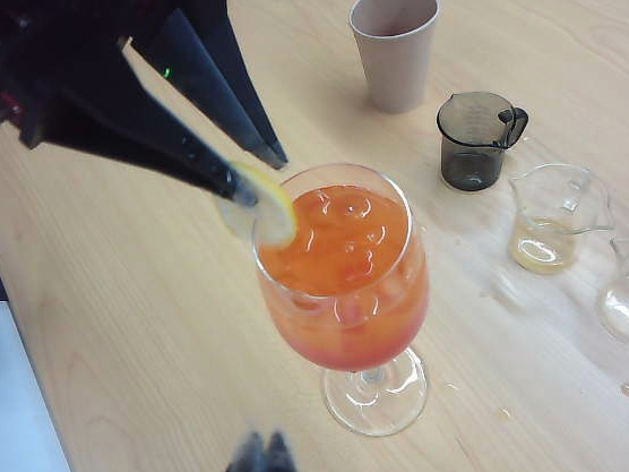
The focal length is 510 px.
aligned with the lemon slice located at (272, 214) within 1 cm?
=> No.
